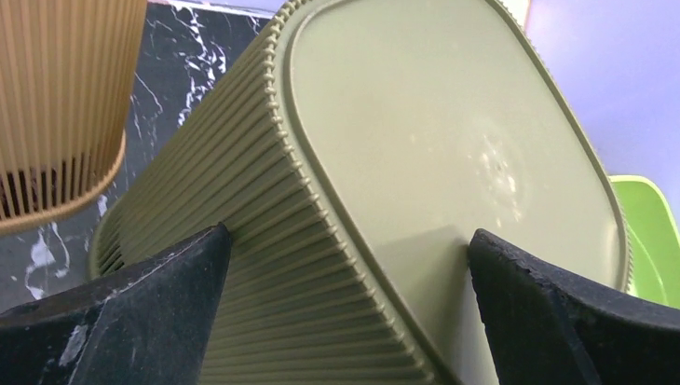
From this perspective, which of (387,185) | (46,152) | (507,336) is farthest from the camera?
(46,152)

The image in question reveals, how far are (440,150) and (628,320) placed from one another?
0.315ft

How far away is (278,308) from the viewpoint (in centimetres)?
14.4

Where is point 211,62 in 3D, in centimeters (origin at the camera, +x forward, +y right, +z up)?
(45.9, -14.5, 14.7)

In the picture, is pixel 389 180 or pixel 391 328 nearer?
pixel 391 328

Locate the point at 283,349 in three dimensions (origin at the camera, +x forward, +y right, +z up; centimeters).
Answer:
(15.3, -2.1, -5.9)

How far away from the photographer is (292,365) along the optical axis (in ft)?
0.50

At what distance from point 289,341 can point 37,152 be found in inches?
7.51

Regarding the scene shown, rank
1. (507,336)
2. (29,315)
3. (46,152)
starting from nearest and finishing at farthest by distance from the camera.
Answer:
(29,315) → (507,336) → (46,152)

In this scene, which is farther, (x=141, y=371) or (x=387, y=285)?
(x=387, y=285)

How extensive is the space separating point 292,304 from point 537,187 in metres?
0.13

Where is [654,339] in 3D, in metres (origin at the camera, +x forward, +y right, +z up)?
(0.061, 0.050, -0.023)

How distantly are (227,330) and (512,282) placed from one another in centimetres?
11.8

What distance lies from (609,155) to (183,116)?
25.23 inches

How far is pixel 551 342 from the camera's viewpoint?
92mm

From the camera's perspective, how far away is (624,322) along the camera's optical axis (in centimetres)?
6.9

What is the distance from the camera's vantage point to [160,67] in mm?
423

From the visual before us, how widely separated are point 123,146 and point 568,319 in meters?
0.38

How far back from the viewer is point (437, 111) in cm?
16.2

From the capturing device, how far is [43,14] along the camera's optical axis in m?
0.15

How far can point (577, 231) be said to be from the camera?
7.69 inches

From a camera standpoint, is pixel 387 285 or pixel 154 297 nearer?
pixel 154 297

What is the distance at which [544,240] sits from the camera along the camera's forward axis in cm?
17.7
